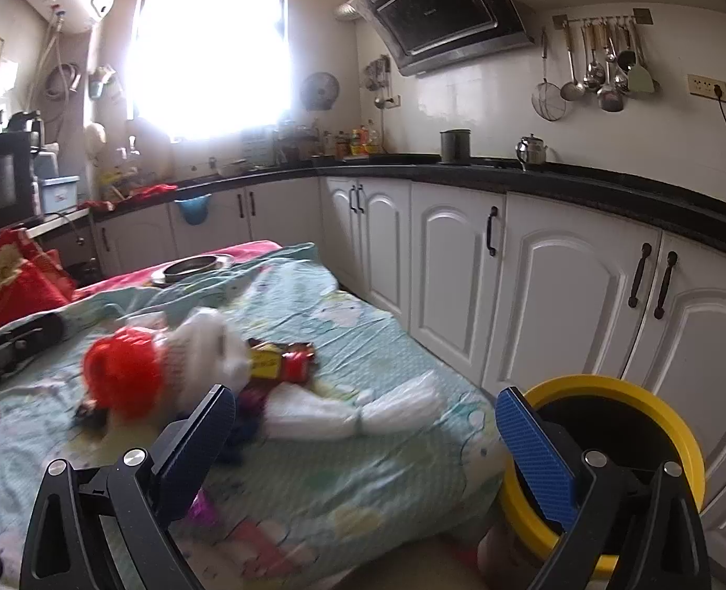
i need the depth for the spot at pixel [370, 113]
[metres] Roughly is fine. Its depth is about 2.07 metres.
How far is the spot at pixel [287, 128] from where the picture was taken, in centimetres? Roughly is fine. It's roughly 197 centimetres from the lens.
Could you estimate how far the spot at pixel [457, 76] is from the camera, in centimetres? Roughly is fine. Around 131 centimetres.
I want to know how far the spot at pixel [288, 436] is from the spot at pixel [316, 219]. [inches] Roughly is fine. 65 inches or so.
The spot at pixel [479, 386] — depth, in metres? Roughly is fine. Somewhere near 0.95 metres.
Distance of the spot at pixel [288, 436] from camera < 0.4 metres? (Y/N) Y
